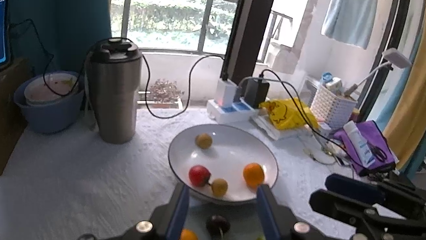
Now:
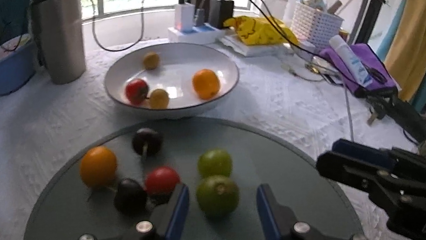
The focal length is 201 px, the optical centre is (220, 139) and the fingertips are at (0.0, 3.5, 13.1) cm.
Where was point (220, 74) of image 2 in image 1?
[265, 168]
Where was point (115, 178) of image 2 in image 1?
out of view
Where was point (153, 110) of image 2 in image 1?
[218, 199]
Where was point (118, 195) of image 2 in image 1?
out of view
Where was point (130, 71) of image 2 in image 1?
[187, 150]
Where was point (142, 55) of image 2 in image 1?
[197, 135]
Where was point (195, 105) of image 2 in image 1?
[252, 199]
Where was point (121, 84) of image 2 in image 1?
[182, 164]
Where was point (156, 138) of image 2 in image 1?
[226, 225]
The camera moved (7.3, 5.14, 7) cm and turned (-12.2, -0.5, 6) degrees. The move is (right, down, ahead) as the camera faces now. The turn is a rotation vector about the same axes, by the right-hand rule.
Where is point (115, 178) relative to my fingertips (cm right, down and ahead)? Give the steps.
In image 1: out of view, so can't triangulate
Estimated depth ≈ 15.7 cm
Right of the camera ≈ -9.3 cm
Down from the camera ≈ 3.4 cm
Offset = (right, down, depth) − fingertips = (-9.3, 3.4, 15.7) − (0.0, 3.5, 13.1) = (-9.3, -0.1, 2.6) cm
Would the fingertips close on that exact spot? no
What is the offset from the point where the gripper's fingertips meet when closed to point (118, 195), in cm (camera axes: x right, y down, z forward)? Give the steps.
In image 1: out of view, so can't triangulate
Estimated depth ≈ 12.7 cm
Right of the camera ≈ -7.3 cm
Down from the camera ≈ 4.0 cm
Offset = (right, down, depth) − fingertips = (-7.3, 4.0, 12.7) − (0.0, 3.5, 13.1) = (-7.3, 0.5, -0.4) cm
Would the fingertips close on that exact spot? no
